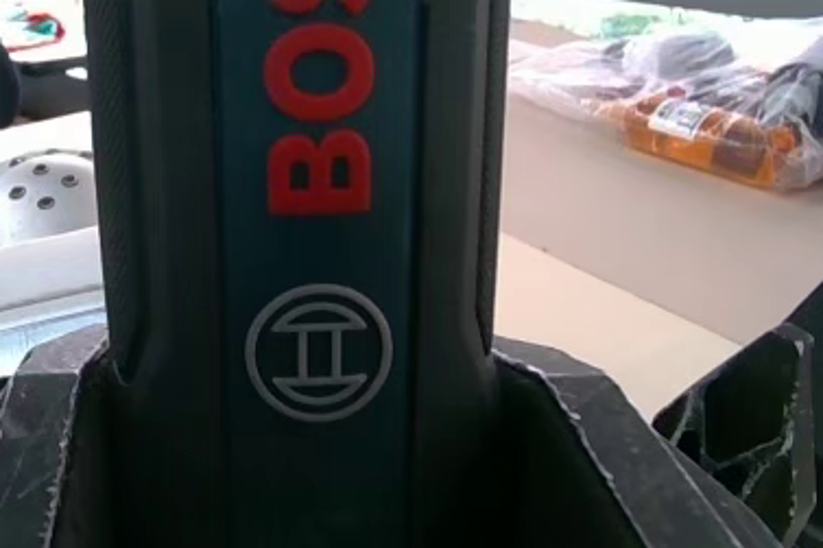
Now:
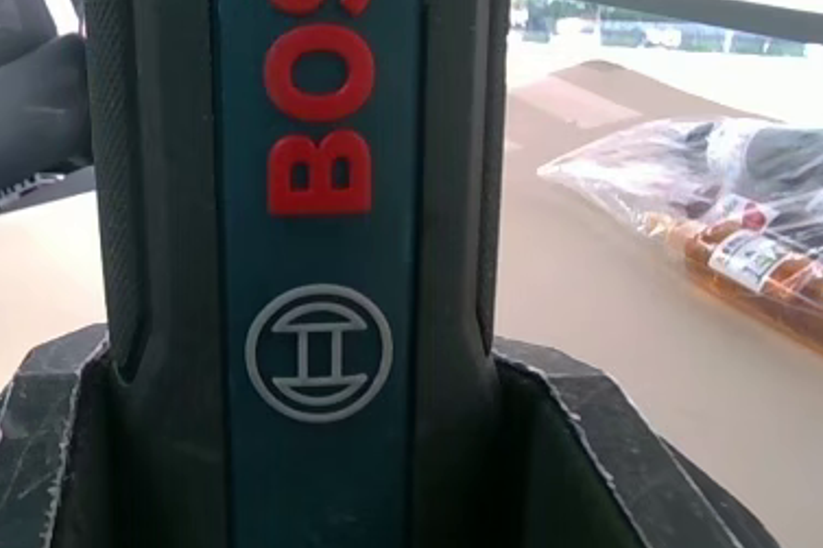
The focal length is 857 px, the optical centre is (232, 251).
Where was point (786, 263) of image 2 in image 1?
[711, 115]
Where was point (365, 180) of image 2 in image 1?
moved
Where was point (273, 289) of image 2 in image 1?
moved
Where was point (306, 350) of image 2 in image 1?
moved
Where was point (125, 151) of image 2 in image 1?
on the gripper
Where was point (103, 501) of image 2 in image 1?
on the gripper
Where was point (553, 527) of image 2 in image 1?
on the gripper
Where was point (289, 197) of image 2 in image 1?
moved
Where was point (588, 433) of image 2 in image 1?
on the gripper
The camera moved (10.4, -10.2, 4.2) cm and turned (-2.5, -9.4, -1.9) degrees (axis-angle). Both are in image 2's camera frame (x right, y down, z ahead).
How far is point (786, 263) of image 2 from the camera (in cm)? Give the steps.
In image 1: (711, 115)
Lens distortion: too large to triangulate
Depth by eye ≈ 42.7 cm
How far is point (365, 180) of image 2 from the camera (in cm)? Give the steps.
In image 1: it moved, so can't triangulate
Depth by eye ≈ 6.4 cm
